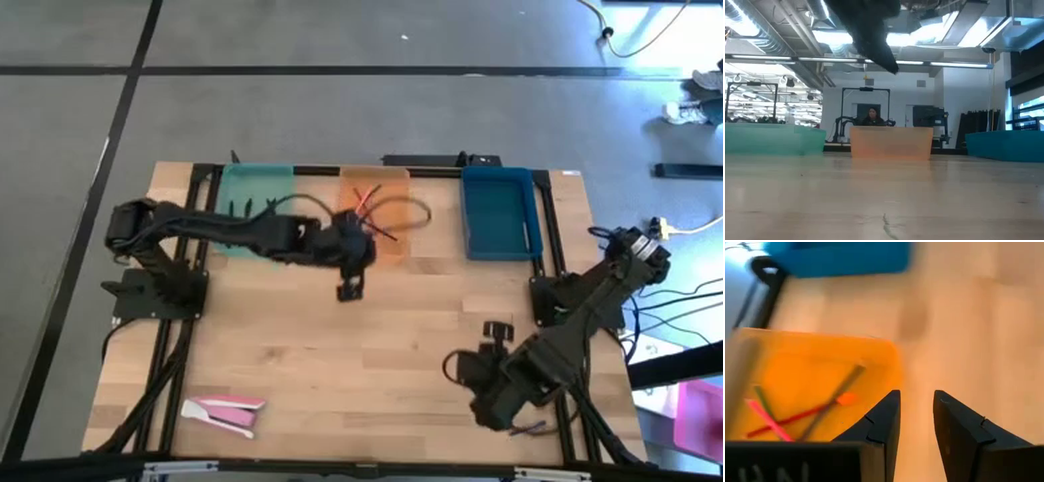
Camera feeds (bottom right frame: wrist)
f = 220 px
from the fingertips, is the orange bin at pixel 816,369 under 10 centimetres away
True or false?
false
